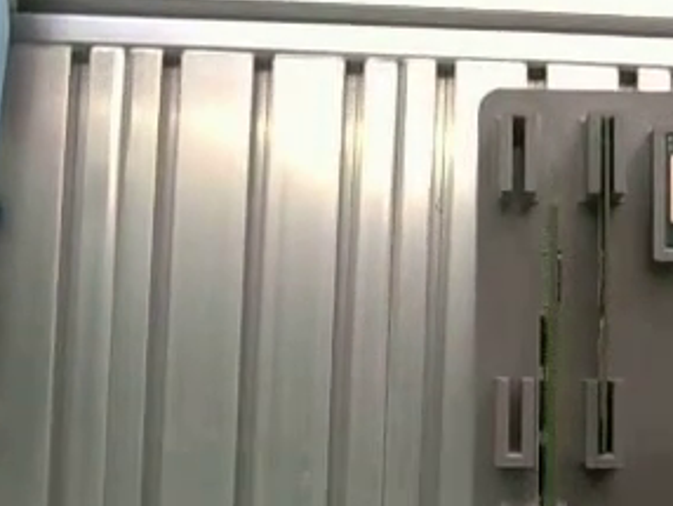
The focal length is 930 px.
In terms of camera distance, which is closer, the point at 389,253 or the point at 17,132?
the point at 389,253

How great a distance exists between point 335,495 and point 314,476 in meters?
0.012

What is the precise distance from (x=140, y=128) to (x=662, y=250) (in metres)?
0.230

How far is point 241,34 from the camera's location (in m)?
0.426

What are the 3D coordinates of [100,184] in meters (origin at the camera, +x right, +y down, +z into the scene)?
(-0.099, -0.028, 0.426)

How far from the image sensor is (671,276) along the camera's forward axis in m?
0.375

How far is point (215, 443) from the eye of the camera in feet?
1.324

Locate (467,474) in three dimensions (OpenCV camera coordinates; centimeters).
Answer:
(5.5, 9.4, 38.3)

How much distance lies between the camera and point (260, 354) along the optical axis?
40.6 centimetres

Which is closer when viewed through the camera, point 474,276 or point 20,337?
point 474,276

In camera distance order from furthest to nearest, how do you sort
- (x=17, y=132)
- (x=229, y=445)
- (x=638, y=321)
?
(x=17, y=132)
(x=229, y=445)
(x=638, y=321)

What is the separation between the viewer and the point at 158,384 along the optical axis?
41.1 cm

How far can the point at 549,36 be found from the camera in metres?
0.407

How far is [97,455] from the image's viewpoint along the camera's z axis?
16.17 inches

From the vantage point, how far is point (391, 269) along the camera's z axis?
0.403 m

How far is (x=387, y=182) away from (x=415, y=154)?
0.057ft

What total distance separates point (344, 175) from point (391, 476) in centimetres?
13.2

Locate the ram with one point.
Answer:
[549,460]
